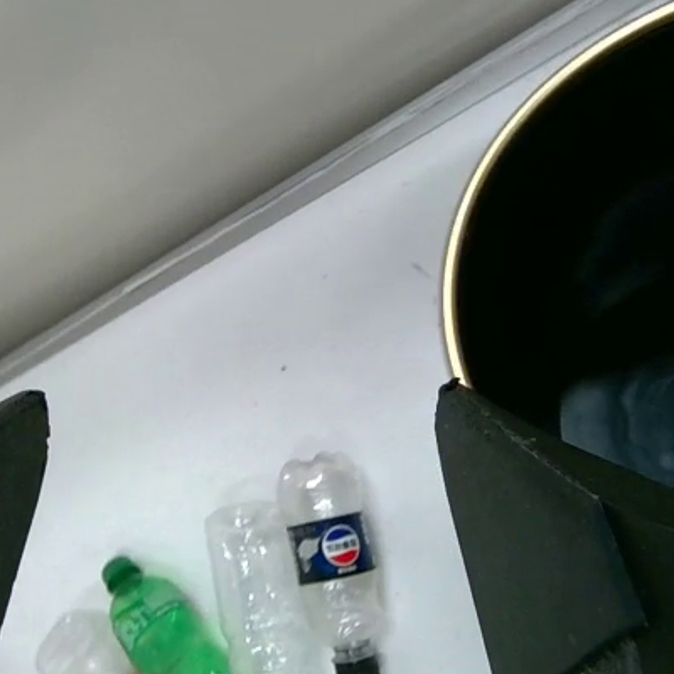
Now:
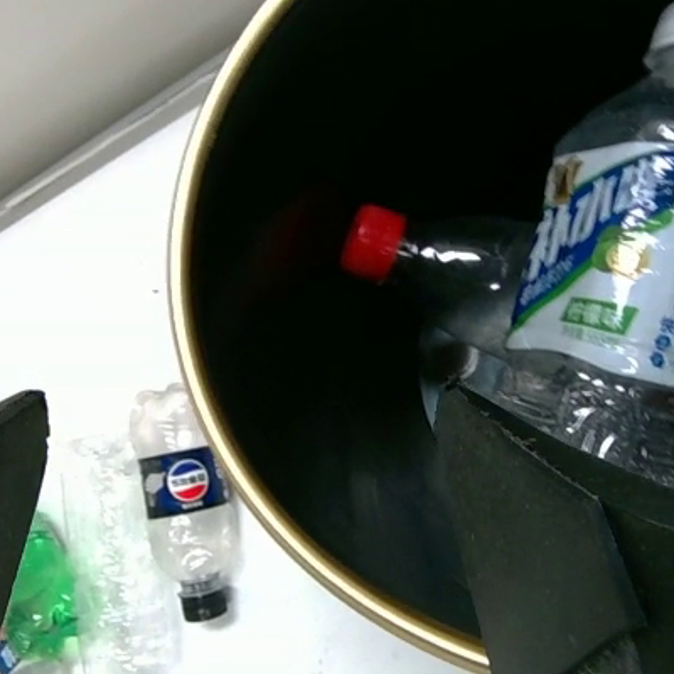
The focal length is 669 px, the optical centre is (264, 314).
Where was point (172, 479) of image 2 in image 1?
[327, 544]
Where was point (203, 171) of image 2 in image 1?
[462, 257]
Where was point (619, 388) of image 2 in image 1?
out of view
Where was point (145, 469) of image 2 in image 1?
[298, 535]
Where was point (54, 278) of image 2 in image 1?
[176, 358]
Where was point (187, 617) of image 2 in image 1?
out of view
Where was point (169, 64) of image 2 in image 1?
[281, 162]
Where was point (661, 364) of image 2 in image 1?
out of view
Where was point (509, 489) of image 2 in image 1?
on the gripper
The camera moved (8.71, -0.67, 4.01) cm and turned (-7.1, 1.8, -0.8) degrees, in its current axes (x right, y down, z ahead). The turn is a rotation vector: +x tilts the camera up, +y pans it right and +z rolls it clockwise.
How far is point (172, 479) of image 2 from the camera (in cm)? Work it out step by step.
Same point in image 1: (327, 544)
Lens distortion: small
Corrected for the turn = (327, 544) rotated by (7.1, -1.8, 0.8) degrees = (302, 455)
Disparity in x = 302 − 172 = 130 px
Pixels from centre = 302 − 264 = 38 px
Depth = (focal length × move right − pixels from centre × move ahead) ÷ disparity = (669 × 8.71 − 38 × 4.01) ÷ 130 = (5826.99 − 152.38) ÷ 130 = 5674.61 ÷ 130 = 43.7 cm
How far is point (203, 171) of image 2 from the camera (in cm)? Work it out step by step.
Same point in image 1: (462, 257)
Lens distortion: small
Corrected for the turn = (462, 257) rotated by (7.1, -1.8, 0.8) degrees = (444, 176)
Disparity in x = 444 − 203 = 241 px
Pixels from centre = 444 − 264 = 180 px
Depth = (focal length × move right − pixels from centre × move ahead) ÷ disparity = (669 × 8.71 − 180 × 4.01) ÷ 241 = (5826.99 − 721.8) ÷ 241 = 5105.19 ÷ 241 = 21.2 cm
